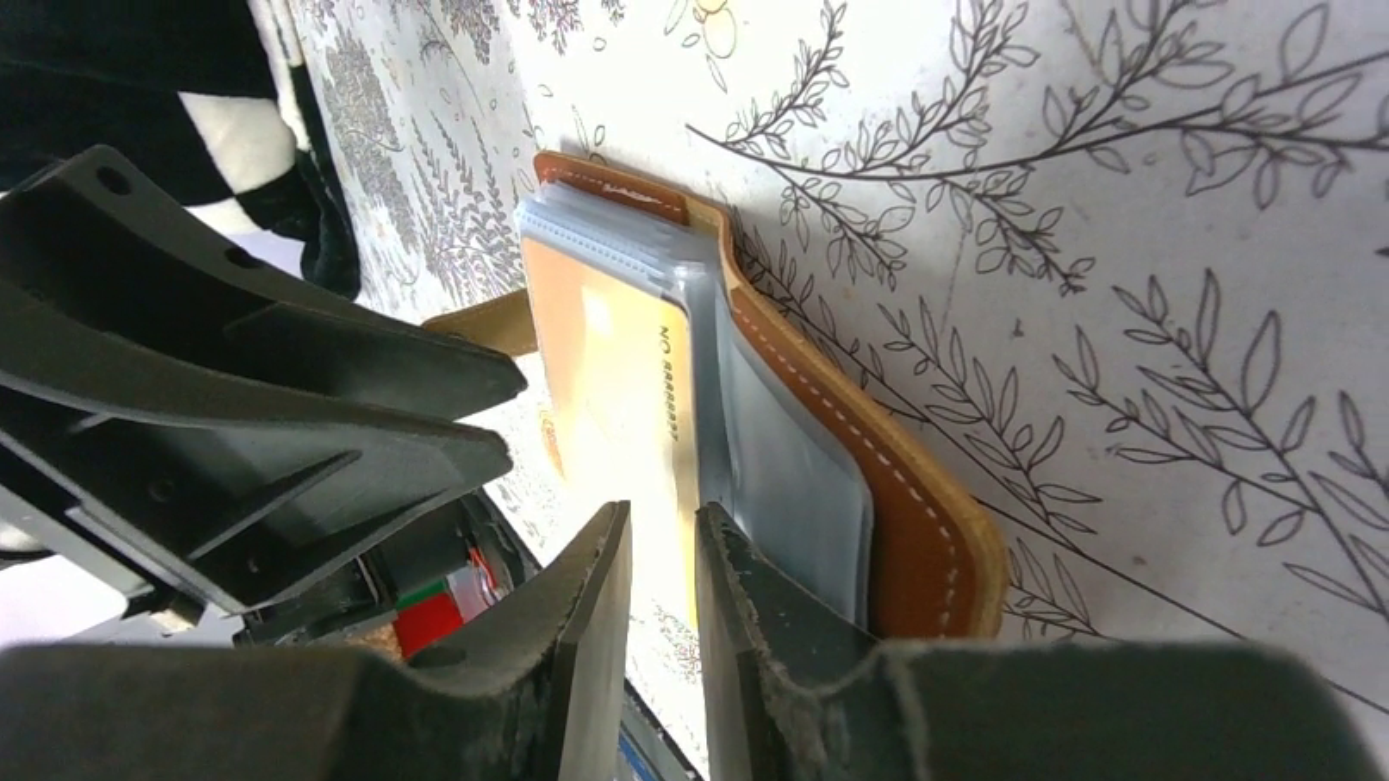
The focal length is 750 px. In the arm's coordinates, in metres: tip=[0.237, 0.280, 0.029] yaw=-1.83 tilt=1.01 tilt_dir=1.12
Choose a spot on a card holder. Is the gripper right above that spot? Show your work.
Card holder: pixel (893, 466)
Where the gripper would land: (668, 510)
Error right in the image ≈ 0.043 m
Error up in the image ≈ 0.044 m
Image right, in the arm's axes = (cos(yaw), sin(yaw)) = (cos(-1.83), sin(-1.83)) = (-0.256, -0.967)
Image up, in the arm's axes = (-sin(yaw), cos(yaw)) = (0.967, -0.256)
Move = error right * image right + error up * image up = 0.043 * (-0.256, -0.967) + 0.044 * (0.967, -0.256) = (0.032, -0.053) m
Goal = tip + move = (0.237, 0.280) + (0.032, -0.053) = (0.269, 0.227) m
Distance to move = sqrt(0.032^2 + (-0.053)^2) = 0.062 m
Lined up (within 0.02 m)? 0.062 >= 0.02, so no
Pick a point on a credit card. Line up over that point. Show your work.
Credit card: pixel (616, 371)
Where the gripper would land: (668, 510)
Error right in the image ≈ -0.019 m
Error up in the image ≈ 0.024 m
Image right, in the arm's axes = (cos(yaw), sin(yaw)) = (cos(-1.83), sin(-1.83)) = (-0.256, -0.967)
Image up, in the arm's axes = (-sin(yaw), cos(yaw)) = (0.967, -0.256)
Move = error right * image right + error up * image up = -0.019 * (-0.256, -0.967) + 0.024 * (0.967, -0.256) = (0.028, 0.012) m
Goal = tip + move = (0.237, 0.280) + (0.028, 0.012) = (0.265, 0.292) m
Distance to move = sqrt(0.028^2 + 0.012^2) = 0.030 m
Lined up before the move (within 0.02 m)? 0.030 >= 0.02, so no
